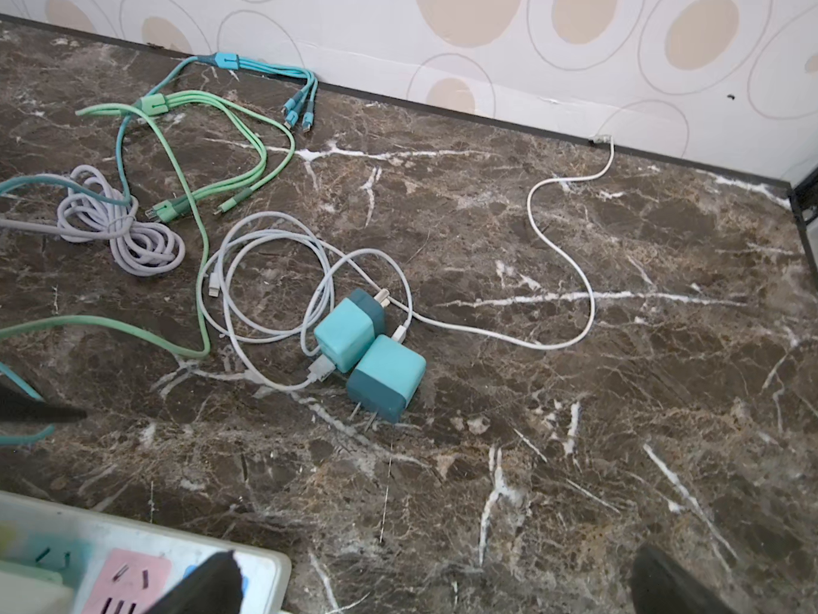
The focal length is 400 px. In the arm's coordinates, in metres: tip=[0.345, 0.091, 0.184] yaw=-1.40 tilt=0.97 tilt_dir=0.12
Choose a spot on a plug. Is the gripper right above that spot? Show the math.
Plug: pixel (351, 325)
Spot straight below the gripper: (411, 573)
Error right in the image ≈ -0.045 m
Error up in the image ≈ 0.138 m
Image right, in the arm's axes = (cos(yaw), sin(yaw)) = (cos(-1.40), sin(-1.40)) = (0.170, -0.985)
Image up, in the arm's axes = (-sin(yaw), cos(yaw)) = (0.985, 0.170)
Move = error right × image right + error up × image up = -0.045 × (0.170, -0.985) + 0.138 × (0.985, 0.170) = (0.128, 0.068) m
Goal = tip + move = (0.345, 0.091) + (0.128, 0.068) = (0.473, 0.159) m
Distance to move = √(0.128² + 0.068²) = 0.145 m
Lined up (within 0.02 m)? 0.145 ≥ 0.02, so no
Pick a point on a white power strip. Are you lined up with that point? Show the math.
White power strip: pixel (84, 544)
Spot straight below the gripper: (411, 573)
Error right in the image ≈ -0.174 m
Error up in the image ≈ 0.013 m
Image right, in the arm's axes = (cos(yaw), sin(yaw)) = (cos(-1.40), sin(-1.40)) = (0.170, -0.985)
Image up, in the arm's axes = (-sin(yaw), cos(yaw)) = (0.985, 0.170)
Move = error right × image right + error up × image up = -0.174 × (0.170, -0.985) + 0.013 × (0.985, 0.170) = (-0.017, 0.174) m
Goal = tip + move = (0.345, 0.091) + (-0.017, 0.174) = (0.328, 0.265) m
Distance to move = √((-0.017)² + 0.174²) = 0.175 m
Lined up (within 0.02 m)? 0.175 ≥ 0.02, so no
